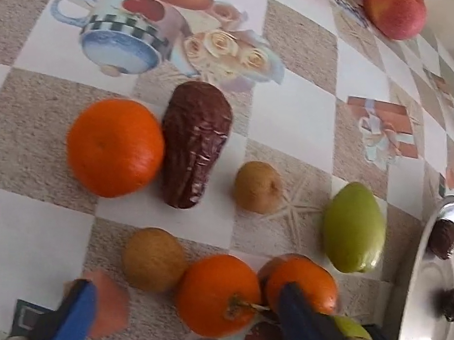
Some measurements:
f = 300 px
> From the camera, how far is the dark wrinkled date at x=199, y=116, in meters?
0.117 m
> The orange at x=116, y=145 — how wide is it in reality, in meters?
0.038 m
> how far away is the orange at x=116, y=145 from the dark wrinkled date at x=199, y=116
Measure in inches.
1.4 in
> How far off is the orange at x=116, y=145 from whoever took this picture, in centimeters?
10.4 cm
